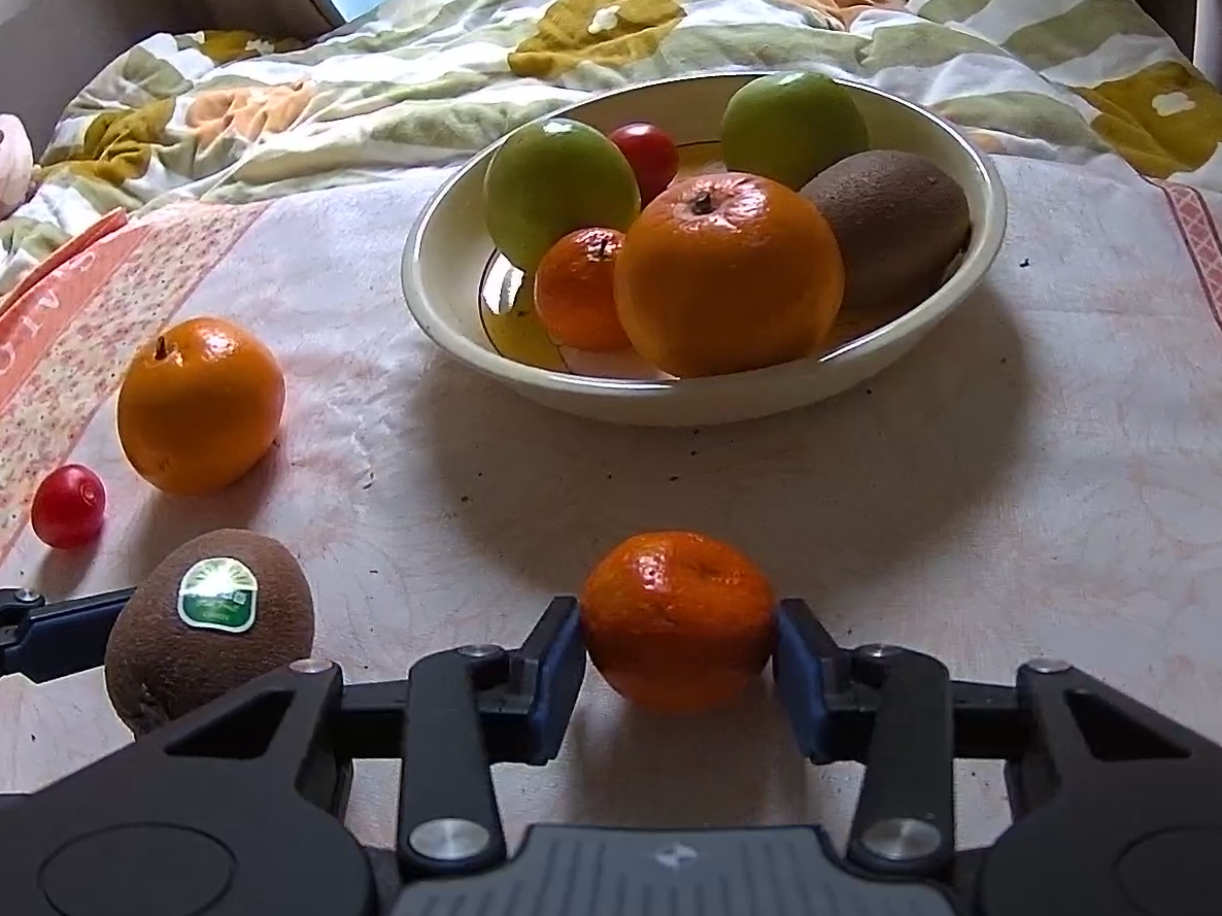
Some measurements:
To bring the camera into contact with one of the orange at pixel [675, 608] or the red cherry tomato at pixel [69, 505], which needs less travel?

the orange

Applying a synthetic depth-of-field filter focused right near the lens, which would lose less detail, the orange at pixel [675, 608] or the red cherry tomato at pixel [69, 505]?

the orange

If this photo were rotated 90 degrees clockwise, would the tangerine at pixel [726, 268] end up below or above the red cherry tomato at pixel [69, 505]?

below

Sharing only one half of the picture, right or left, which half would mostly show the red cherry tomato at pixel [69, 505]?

left

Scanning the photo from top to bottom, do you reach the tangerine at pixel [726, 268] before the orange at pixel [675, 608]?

yes

